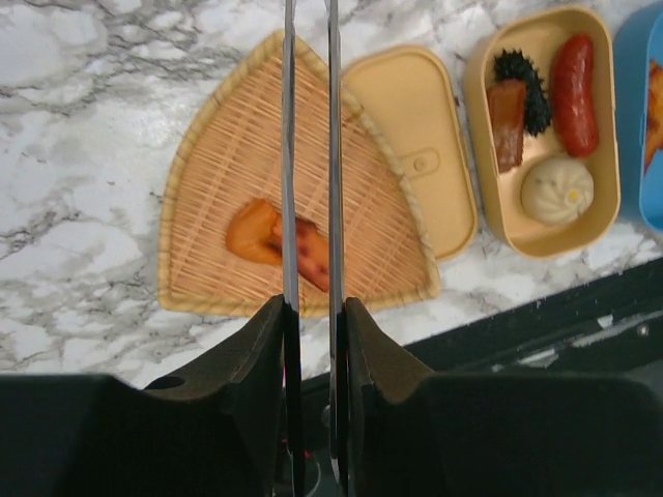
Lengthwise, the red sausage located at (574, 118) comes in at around 91 millimeters.
